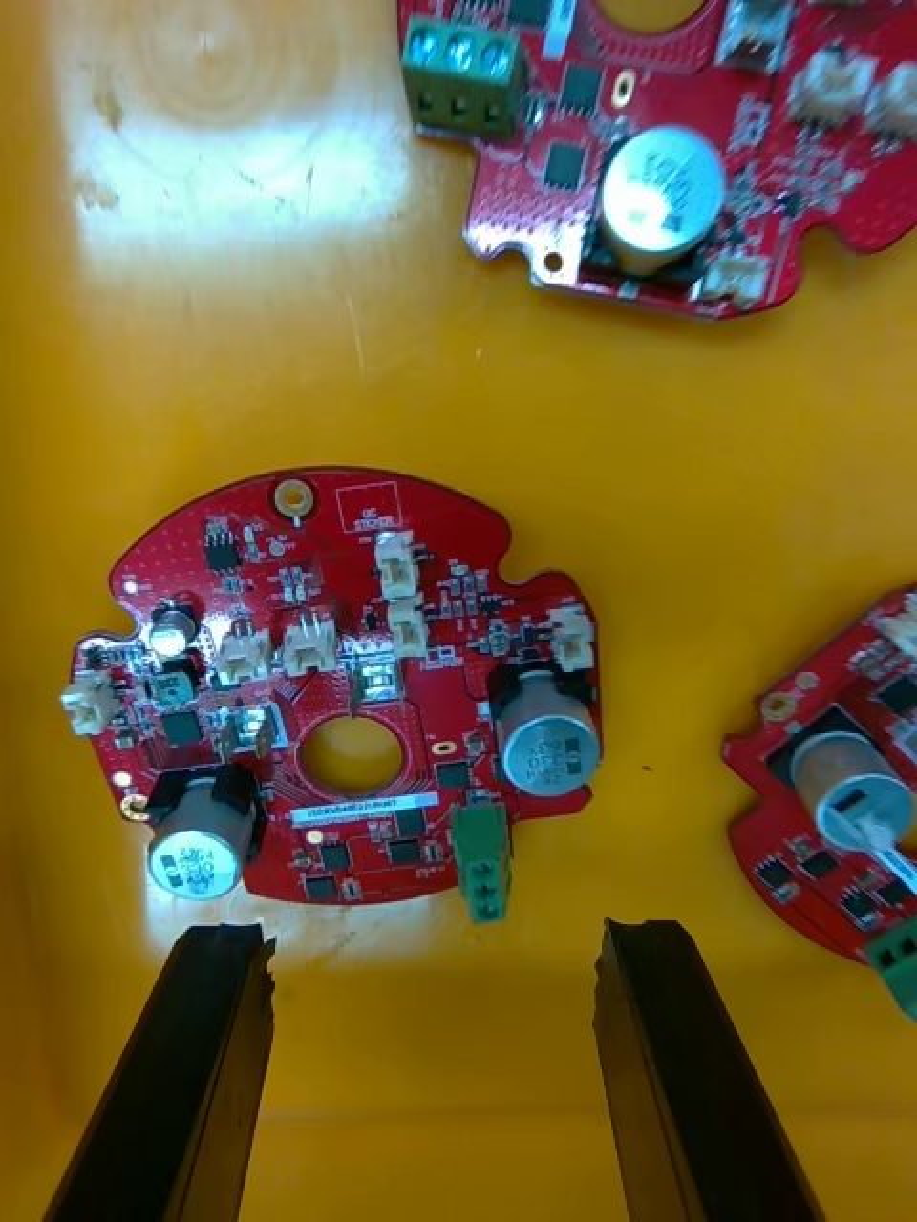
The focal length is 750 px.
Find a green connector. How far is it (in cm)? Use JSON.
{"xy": [444, 73], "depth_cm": 10.0}
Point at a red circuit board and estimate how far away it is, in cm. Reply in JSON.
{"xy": [469, 617], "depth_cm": 12.6}
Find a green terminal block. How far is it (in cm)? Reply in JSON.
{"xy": [889, 965], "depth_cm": 15.2}
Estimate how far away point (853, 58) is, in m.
0.103
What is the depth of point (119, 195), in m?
0.120
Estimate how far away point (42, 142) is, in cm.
11.7
